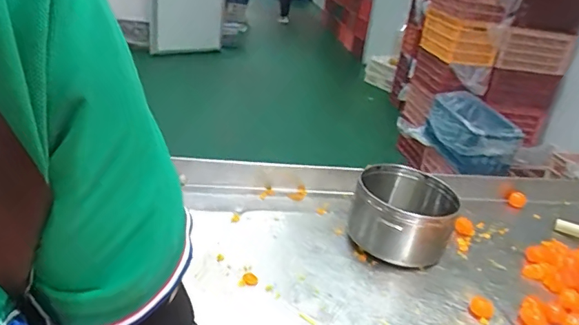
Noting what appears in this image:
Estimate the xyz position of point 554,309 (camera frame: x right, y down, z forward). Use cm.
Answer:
(34.4, 19.1, 61.9)

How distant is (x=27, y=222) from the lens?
17.1 cm

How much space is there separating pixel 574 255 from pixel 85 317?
0.752 m

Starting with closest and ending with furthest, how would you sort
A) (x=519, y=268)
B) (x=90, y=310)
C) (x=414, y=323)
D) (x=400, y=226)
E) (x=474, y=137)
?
(x=90, y=310) → (x=414, y=323) → (x=400, y=226) → (x=519, y=268) → (x=474, y=137)

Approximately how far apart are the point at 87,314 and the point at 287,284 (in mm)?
426

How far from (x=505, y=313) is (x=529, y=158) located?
2.238 m

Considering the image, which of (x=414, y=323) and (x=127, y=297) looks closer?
(x=127, y=297)

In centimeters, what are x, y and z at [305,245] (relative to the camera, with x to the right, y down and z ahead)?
(2.4, 12.5, 72.0)

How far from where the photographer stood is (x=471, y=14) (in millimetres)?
2622

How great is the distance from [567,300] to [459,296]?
16.3 cm

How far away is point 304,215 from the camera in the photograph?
79.7 centimetres

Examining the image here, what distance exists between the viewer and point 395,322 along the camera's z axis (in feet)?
1.929

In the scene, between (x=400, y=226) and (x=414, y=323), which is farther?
(x=400, y=226)

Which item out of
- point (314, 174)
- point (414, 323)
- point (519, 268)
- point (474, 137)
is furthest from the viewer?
point (474, 137)

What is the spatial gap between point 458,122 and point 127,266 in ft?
8.728

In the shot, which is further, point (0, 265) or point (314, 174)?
point (314, 174)

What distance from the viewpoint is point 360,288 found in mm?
634

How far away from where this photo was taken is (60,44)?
6.45 inches

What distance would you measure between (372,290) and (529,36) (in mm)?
2372

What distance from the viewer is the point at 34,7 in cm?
15.5

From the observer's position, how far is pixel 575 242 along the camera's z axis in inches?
33.18

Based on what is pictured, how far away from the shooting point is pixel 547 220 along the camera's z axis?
2.893 feet

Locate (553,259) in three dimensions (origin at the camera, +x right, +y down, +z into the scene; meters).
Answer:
(0.394, 0.145, 0.712)
